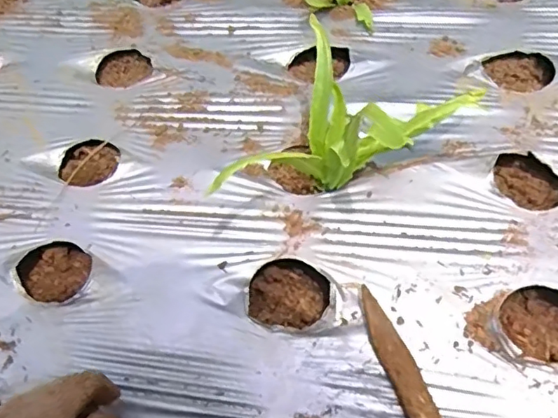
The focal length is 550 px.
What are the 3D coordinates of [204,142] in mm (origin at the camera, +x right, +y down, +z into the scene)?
(-92, -82, 673)

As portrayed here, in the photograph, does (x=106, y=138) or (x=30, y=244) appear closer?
(x=30, y=244)

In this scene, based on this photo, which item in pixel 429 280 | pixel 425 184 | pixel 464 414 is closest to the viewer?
pixel 464 414

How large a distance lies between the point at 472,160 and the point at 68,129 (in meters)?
0.488

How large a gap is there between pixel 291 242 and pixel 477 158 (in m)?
0.231

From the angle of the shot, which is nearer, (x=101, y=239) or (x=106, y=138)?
(x=101, y=239)

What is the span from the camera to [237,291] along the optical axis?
1.902ft

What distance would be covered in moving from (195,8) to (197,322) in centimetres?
49.4

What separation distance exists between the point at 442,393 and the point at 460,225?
178 millimetres

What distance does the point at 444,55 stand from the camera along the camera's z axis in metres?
0.749

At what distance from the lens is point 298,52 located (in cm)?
75.6

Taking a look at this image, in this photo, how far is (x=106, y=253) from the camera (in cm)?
59.9

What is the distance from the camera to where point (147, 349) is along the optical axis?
1.783 feet

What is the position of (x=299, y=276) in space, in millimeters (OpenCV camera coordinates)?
(22, 75, 628)

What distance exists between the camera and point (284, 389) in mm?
528

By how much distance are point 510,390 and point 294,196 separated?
0.913ft

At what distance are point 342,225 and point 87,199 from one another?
29.4 cm

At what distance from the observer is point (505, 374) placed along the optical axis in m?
0.536

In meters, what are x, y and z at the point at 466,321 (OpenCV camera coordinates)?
(0.178, 0.107, 0.560)

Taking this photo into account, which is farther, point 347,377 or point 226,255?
point 226,255

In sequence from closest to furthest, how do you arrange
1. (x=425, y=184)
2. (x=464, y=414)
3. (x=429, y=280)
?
(x=464, y=414) → (x=429, y=280) → (x=425, y=184)

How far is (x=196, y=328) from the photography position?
0.555 meters

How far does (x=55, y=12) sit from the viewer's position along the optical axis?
2.648 ft
